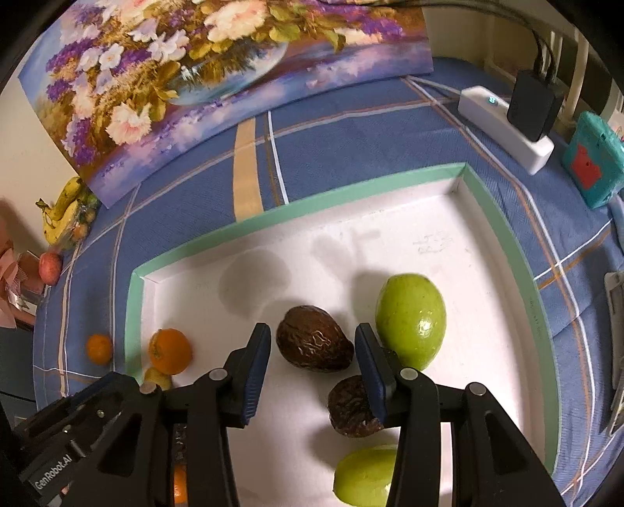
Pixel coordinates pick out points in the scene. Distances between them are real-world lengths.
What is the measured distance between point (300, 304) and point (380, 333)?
0.059m

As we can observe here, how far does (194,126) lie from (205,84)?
6.3 centimetres

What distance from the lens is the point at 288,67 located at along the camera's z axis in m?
0.218

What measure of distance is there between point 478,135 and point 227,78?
0.296m

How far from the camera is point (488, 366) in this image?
0.108 meters

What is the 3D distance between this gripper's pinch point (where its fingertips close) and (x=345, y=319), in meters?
0.026

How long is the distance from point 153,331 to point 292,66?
333mm

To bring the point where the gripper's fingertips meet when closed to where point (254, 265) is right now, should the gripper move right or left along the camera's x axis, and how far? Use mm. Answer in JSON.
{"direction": "left", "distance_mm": 44}

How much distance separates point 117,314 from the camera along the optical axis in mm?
205

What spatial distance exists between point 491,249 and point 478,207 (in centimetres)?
3.0

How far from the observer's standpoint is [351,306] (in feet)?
0.481

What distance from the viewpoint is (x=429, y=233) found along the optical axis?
15.0 cm

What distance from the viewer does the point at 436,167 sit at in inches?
5.36

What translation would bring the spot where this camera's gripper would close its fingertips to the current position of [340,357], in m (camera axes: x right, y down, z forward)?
(0.014, 0.010, -0.012)

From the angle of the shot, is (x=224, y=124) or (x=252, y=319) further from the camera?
(x=224, y=124)

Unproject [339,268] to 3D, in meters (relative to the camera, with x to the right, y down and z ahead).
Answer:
(0.019, 0.000, 0.158)

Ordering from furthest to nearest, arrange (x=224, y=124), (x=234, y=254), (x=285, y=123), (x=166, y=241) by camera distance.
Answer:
1. (x=224, y=124)
2. (x=285, y=123)
3. (x=166, y=241)
4. (x=234, y=254)

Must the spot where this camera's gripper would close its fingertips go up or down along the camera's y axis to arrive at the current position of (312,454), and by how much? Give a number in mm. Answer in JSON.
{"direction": "down", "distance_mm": 80}

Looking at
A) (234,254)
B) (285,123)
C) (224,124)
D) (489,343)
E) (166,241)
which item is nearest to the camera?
(489,343)

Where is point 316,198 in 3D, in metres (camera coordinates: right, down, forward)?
(0.004, -0.045, 0.150)

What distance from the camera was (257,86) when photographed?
0.233 meters

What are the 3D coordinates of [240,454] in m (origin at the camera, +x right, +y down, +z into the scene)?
(-0.049, 0.131, 0.125)

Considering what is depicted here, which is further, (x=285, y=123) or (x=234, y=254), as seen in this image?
(x=285, y=123)

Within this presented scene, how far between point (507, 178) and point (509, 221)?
0.045 metres

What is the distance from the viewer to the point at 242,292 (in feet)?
0.558

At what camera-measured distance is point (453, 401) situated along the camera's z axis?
0.062 m

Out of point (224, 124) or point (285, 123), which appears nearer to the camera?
point (285, 123)
